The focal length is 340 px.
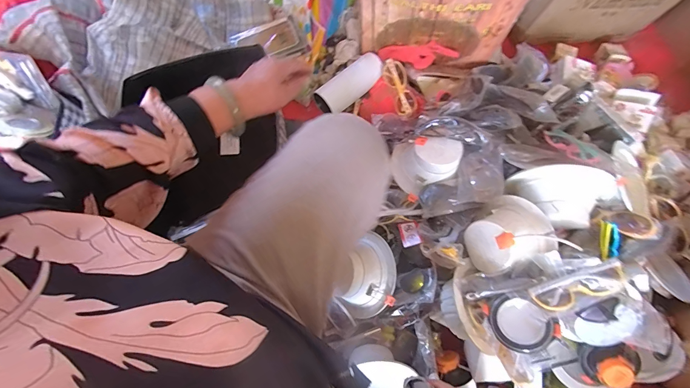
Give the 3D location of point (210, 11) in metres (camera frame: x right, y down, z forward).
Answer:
(-0.374, -0.510, 0.951)

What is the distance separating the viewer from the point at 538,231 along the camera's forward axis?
58.9 centimetres

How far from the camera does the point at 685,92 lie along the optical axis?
1.008 m

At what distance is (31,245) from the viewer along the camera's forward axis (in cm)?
21.1

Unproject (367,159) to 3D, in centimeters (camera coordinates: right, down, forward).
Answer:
(2.7, -4.1, 40.9)

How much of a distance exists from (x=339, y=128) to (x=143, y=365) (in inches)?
11.35

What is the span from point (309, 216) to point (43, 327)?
24.7 centimetres

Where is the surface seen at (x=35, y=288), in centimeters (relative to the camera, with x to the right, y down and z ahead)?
(-17.9, 5.5, 19.8)

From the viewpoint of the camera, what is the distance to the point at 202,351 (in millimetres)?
224

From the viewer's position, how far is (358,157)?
0.402 m

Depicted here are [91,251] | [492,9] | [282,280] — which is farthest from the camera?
[492,9]

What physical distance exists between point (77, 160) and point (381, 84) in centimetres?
67.1

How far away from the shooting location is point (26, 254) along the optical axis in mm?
208

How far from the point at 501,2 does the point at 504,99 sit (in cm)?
21.7

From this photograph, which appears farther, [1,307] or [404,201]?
[404,201]

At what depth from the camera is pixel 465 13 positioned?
2.109ft

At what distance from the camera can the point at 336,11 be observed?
36.53 inches

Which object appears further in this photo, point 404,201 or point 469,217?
point 404,201

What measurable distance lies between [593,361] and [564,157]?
0.383 m

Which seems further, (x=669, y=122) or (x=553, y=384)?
(x=669, y=122)

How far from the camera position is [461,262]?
61.6cm

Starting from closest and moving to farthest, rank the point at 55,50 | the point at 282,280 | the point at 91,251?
the point at 91,251, the point at 282,280, the point at 55,50

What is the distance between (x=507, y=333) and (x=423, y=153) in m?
0.370
